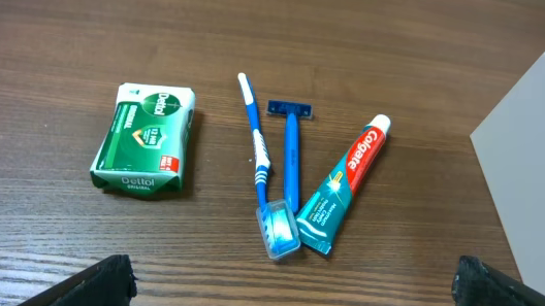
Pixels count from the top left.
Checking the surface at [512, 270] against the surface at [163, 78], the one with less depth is the surface at [512, 270].
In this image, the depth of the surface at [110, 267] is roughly 8.8 centimetres.
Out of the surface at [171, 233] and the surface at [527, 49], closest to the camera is the surface at [171, 233].
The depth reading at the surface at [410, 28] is 45.0 centimetres.
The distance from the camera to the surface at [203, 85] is 31.9 centimetres.
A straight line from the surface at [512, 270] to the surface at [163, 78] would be 33.1 centimetres long.
